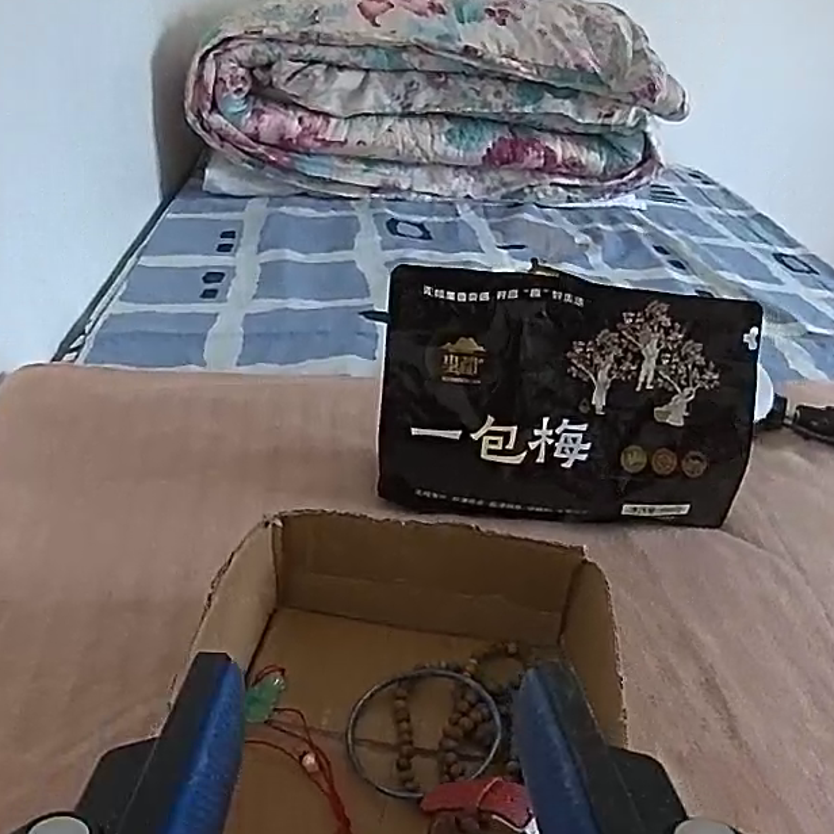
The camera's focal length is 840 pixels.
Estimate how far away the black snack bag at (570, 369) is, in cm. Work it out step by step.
Real size ≈ 14.8 cm
Endpoints: (558, 517), (578, 278)
Size in the image = √((578 − 558)² + (517 − 278)²) = 240 px
Depth = focal length × real size / size in the image = 840 × 14.8 / 240 = 51.8 cm
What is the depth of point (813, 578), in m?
0.483
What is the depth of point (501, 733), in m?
0.365
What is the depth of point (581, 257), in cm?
101.9
